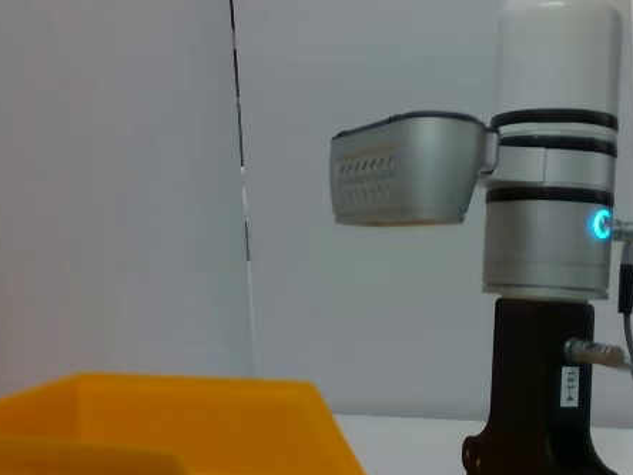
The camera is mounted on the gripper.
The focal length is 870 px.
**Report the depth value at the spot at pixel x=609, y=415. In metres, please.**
0.809 metres

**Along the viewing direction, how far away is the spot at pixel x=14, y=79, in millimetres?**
627 millimetres

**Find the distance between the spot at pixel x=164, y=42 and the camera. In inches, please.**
31.3 inches

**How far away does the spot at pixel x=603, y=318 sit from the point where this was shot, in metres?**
0.810 metres

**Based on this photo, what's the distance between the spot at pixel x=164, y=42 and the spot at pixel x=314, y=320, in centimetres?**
31.4 centimetres

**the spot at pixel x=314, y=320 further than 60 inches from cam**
no

